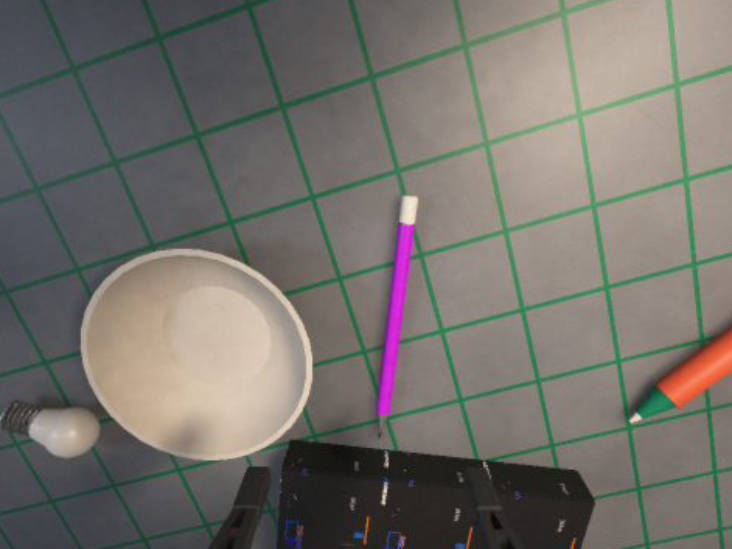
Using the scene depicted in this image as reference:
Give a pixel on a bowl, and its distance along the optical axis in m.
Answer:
(196, 353), 0.257 m

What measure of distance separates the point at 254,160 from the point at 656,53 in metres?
0.189

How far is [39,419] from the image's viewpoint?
0.254m

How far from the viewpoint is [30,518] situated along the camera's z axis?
0.976 feet

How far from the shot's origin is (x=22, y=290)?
254 mm

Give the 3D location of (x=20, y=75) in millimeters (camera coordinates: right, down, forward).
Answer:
(-161, -92, 225)

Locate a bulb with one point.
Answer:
(53,426)

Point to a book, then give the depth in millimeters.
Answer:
(412,542), 263 millimeters

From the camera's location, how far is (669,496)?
0.279 m

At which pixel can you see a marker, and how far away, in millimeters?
(721, 355), 237 millimeters

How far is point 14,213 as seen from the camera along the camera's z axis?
0.243 meters

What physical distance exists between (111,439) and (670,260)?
1.068ft

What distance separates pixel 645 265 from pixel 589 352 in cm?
5.3

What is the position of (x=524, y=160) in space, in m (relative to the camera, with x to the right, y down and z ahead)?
(0.076, -0.054, 0.229)

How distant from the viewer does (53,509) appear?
295 mm

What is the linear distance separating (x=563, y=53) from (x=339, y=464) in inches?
9.14

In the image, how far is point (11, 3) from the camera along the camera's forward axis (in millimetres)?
217

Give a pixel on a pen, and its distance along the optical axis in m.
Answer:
(395,307), 0.242 m

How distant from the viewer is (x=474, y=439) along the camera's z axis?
0.892ft
